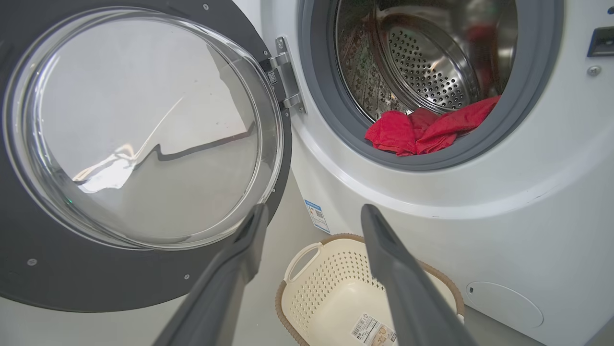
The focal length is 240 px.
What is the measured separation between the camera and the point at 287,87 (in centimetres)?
43.7

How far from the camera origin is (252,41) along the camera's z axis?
36.4 cm
